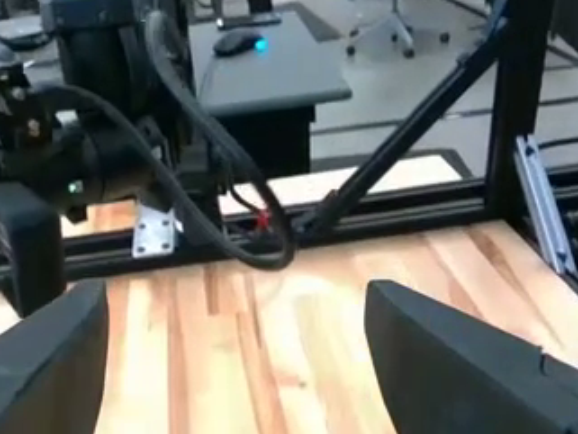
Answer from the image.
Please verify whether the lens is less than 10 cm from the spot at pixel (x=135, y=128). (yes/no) No.
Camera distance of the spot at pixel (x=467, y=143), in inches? Roughly 102.7 in from the viewpoint.
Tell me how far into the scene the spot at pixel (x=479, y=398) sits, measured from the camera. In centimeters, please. 7.8 cm.
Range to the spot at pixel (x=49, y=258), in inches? The camera is 10.4 in from the spot at pixel (x=49, y=258).
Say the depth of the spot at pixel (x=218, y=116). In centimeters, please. Maybe 94.5 cm.
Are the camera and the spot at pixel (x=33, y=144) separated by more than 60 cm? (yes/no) No.
